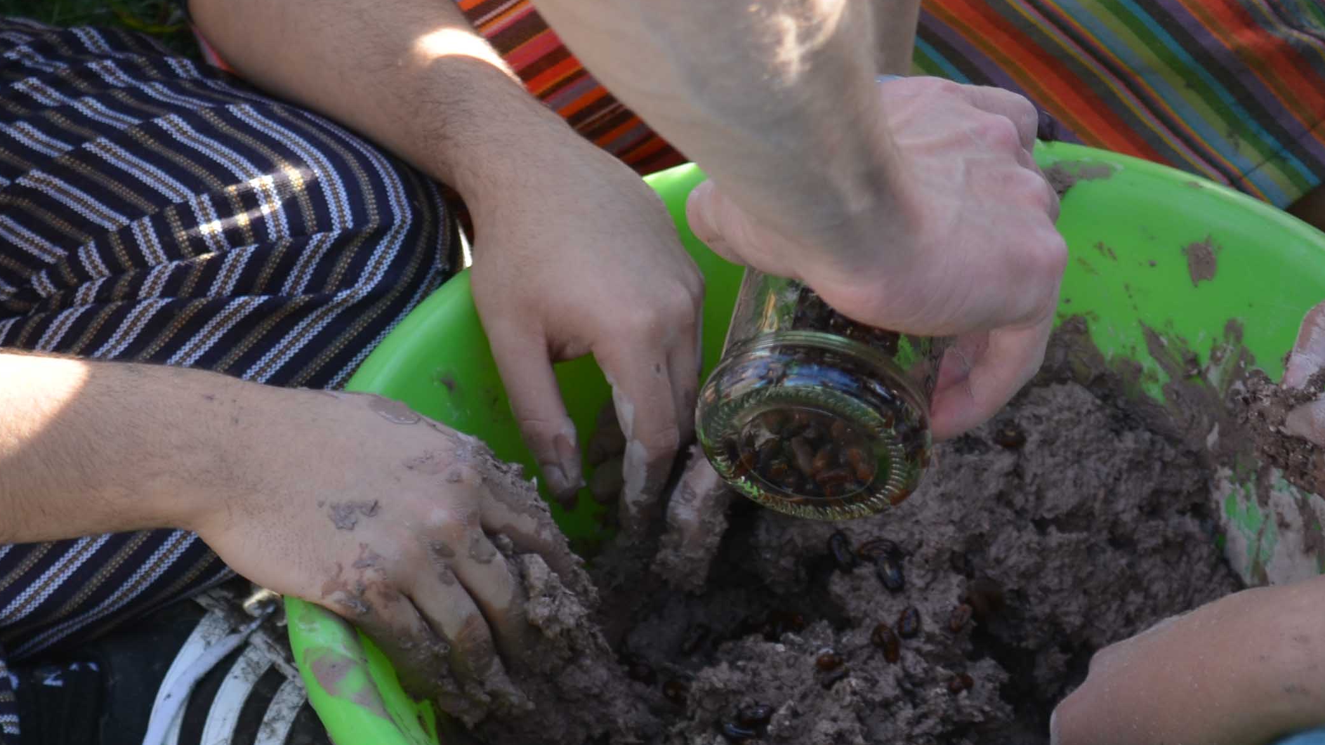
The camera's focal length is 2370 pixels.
(1) What's the range from the camera to the black and white striped trousers?
Solution: 875mm.
(2) What's the range from the camera to the glass jar @ (817, 405)?
Solution: 699mm.
(3) What's the range from the camera to the surface at (689, 601)?
Solution: 861mm.
(4) What's the range from the camera to the surface at (757, 438)?
Solution: 721mm.
(5) What's the range from the camera to the surface at (210, 742)?
Solution: 840mm.
(6) What's the range from the camera to the surface at (1188, 428)?
Solution: 857mm.
(7) I want to know how far the black and white striped trousers @ (43, 269) is from the glass jar @ (817, 405).
Solution: 334mm.
(8) Not the pixel distance, the real one: how far is the surface at (1188, 428) from the surface at (689, 601)?
Solution: 192mm.
